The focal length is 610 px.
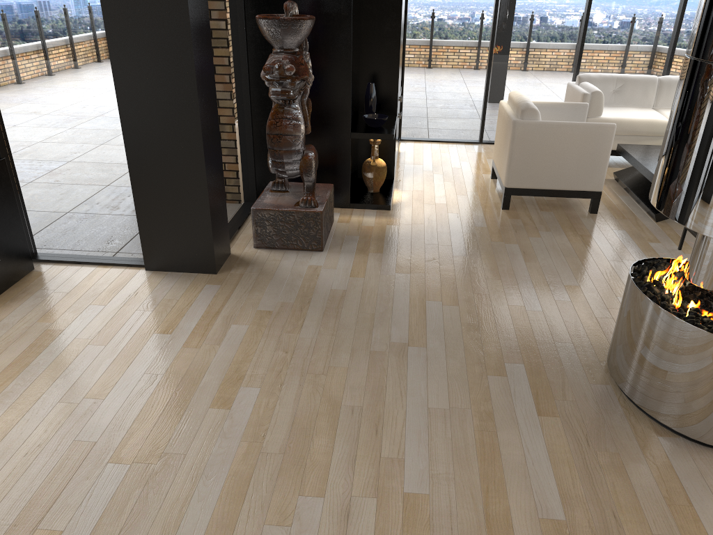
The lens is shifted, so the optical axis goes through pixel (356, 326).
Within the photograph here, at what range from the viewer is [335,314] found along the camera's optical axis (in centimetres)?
363

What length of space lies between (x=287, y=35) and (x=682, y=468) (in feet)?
11.0

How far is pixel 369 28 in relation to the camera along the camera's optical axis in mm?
5280

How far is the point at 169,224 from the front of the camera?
12.9 ft

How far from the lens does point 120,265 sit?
417 centimetres

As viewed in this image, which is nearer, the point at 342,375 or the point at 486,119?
the point at 342,375

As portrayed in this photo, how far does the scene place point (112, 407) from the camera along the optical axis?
9.26 ft

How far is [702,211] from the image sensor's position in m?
2.35

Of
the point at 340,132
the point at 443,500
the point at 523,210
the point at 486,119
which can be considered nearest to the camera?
the point at 443,500

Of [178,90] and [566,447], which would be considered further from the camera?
[178,90]

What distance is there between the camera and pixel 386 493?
2380 mm

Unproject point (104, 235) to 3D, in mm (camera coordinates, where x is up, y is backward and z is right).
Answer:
(609, -4130, -1691)

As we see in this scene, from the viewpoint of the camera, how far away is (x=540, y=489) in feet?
7.91

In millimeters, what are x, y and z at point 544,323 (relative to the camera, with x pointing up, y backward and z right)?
(17, -3576, 1096)

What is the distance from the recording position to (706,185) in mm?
2321

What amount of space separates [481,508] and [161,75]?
288cm

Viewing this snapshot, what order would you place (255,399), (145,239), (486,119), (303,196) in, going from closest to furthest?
1. (255,399)
2. (145,239)
3. (303,196)
4. (486,119)

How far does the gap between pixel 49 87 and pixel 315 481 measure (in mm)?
2920

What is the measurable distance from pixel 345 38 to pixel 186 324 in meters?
2.59

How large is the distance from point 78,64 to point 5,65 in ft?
1.47

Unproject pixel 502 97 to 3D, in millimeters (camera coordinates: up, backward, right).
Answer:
(2683, -7196, 1708)

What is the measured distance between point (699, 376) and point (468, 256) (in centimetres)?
210

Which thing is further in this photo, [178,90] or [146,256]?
[146,256]
